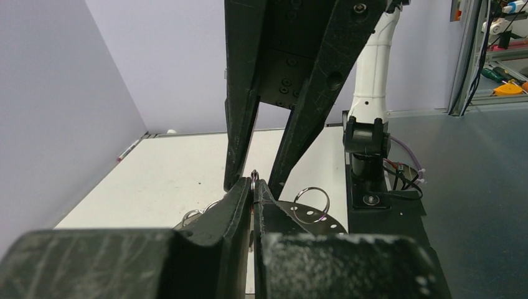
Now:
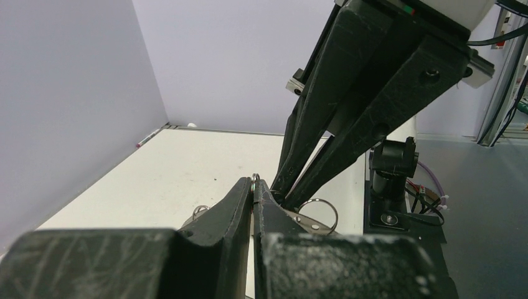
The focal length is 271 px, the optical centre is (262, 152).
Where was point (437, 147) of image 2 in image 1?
[411, 123]
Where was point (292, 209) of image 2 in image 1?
moved
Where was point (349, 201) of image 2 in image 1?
[332, 187]
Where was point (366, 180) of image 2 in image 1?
[346, 165]
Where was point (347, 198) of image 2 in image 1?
[329, 184]
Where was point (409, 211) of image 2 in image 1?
[390, 189]
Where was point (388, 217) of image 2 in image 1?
[370, 198]
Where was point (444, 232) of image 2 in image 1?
[424, 204]
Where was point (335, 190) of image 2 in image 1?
[318, 178]
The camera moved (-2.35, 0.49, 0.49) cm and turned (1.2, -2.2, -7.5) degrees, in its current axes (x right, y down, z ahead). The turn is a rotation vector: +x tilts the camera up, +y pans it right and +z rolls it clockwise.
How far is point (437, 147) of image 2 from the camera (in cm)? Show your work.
Same point in image 1: (411, 123)
Lens distortion: small
Without the rotation = (411, 123) rotated by (-1.2, 2.2, 7.5) degrees = (427, 149)
Shift in x = 427 − 437 = -10 px
Pixels from centre = 427 − 262 = 165 px
Depth = (focal length × move right − pixels from centre × move ahead) / shift = (271 × (-2.35) − 165 × 0.49) / (-10) = (-636.85 − 80.85) / (-10) = -717.7 / (-10) = 71.8 cm
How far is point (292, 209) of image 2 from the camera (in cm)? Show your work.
Same point in image 1: it moved, so can't triangulate
Depth by eye ≈ 15.9 cm
